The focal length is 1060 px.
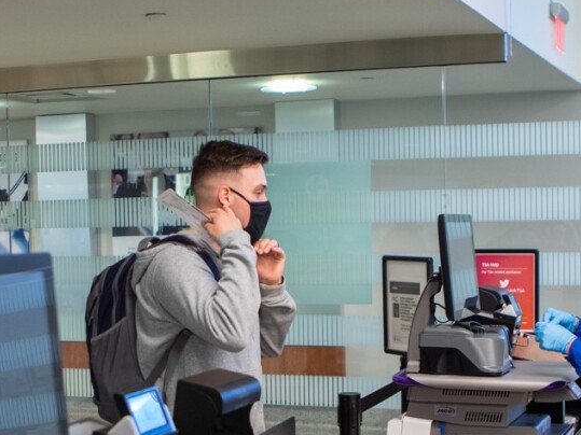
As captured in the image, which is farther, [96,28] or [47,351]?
[96,28]

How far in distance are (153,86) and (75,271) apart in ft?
3.95

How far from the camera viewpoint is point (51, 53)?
572 centimetres

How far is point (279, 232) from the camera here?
5975 millimetres

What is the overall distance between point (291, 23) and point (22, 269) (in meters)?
3.79

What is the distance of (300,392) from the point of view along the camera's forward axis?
604 centimetres

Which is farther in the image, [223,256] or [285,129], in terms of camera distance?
[285,129]

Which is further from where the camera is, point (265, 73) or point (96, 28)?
point (265, 73)

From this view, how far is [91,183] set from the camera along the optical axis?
20.5 ft

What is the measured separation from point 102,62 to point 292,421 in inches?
157

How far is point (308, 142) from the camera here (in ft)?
19.6

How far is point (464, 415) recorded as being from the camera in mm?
3541

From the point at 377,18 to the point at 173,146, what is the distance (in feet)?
5.39

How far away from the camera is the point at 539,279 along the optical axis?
537cm

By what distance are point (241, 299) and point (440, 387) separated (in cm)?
97

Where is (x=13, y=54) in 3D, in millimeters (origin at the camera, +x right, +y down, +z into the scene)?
(-1527, -903, 5715)

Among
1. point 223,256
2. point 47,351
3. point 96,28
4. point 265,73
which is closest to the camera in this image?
point 47,351

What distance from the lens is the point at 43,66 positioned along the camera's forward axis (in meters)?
6.22

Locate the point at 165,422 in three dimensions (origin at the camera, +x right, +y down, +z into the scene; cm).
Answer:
(-20, 33, 171)

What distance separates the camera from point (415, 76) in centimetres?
571

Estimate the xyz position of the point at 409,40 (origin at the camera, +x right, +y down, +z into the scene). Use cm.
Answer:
(61, -92, 561)

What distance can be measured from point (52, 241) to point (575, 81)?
3.11 meters

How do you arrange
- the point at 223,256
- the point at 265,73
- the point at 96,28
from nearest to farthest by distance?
the point at 223,256 → the point at 96,28 → the point at 265,73
